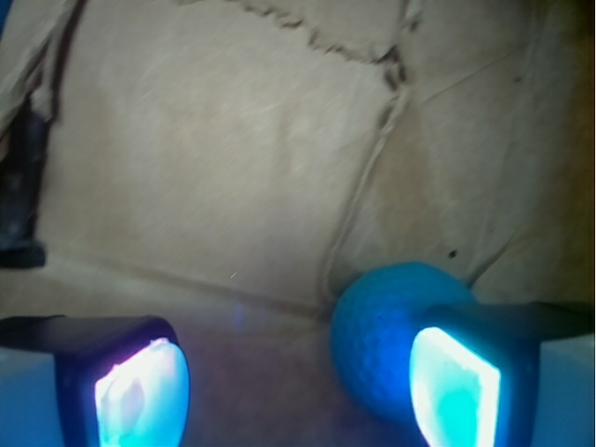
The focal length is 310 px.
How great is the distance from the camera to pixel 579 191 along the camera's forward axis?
0.098 metres

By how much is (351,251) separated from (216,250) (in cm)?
4.7

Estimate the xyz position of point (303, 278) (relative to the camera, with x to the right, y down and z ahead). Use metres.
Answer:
(0.007, 0.018, 0.108)

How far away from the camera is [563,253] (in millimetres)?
101

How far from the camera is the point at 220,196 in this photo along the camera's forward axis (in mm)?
103

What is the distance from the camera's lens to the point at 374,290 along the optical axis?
8.8 cm

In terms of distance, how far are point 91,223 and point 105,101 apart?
41 mm

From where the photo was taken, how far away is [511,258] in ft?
0.352

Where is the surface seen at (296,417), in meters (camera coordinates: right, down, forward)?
(0.005, 0.068, 0.108)

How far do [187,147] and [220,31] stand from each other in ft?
0.128

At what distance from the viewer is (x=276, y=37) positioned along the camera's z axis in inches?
3.83

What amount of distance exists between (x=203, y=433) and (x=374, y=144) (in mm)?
121

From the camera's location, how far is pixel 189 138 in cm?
10.0

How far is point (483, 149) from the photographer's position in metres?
0.106

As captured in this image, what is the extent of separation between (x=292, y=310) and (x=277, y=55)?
0.284ft

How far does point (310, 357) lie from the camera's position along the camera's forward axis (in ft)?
0.351

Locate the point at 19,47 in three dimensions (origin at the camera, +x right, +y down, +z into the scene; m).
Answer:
(-0.090, -0.062, 0.092)

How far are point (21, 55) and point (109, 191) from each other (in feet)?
0.183
